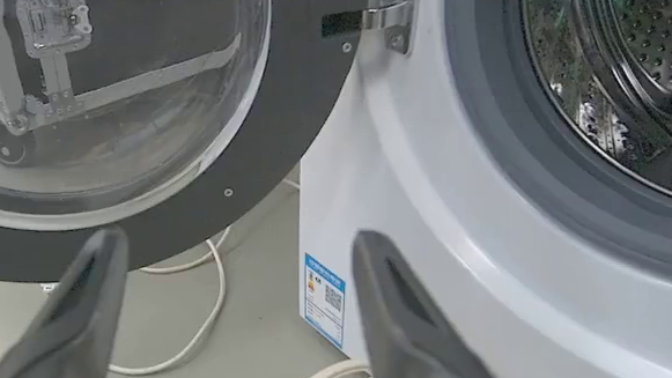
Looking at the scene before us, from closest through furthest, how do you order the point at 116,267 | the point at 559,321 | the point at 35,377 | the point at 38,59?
the point at 35,377, the point at 116,267, the point at 38,59, the point at 559,321

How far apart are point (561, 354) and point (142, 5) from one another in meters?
0.393

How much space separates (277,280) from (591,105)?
1.538 feet

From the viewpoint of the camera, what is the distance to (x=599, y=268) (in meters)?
0.439

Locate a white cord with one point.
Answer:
(221,298)

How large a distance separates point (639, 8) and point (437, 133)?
1.272ft

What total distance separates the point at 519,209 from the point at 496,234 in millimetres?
32

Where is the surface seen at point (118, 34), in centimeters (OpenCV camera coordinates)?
(-12.7, -9.2, 31.9)

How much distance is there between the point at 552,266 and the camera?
0.466m

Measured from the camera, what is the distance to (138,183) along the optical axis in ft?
1.170

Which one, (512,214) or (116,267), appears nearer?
(116,267)

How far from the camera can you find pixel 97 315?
8.3cm

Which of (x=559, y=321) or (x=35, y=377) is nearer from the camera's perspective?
(x=35, y=377)

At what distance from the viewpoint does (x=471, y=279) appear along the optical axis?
1.654 ft

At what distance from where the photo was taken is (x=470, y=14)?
17.47 inches

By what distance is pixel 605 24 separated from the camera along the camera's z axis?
754 mm

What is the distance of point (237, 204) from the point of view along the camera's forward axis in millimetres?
486

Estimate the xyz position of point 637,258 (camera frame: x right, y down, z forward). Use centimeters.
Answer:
(20.0, 4.7, 42.1)
